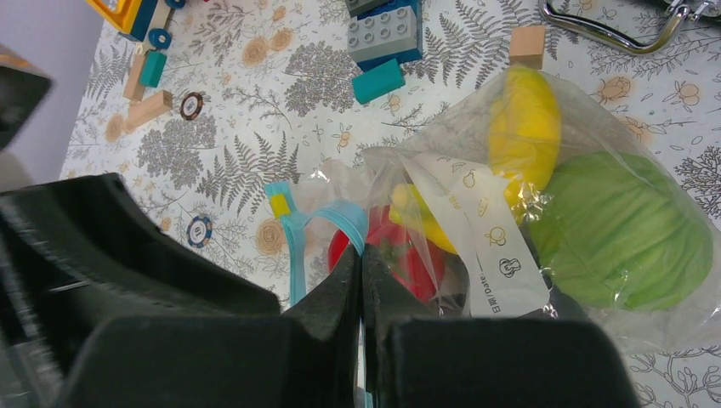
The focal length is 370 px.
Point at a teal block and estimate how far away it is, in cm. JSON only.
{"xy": [382, 80], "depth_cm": 35.7}
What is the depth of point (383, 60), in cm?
36.1
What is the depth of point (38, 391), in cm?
13.5
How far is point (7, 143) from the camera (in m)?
0.165
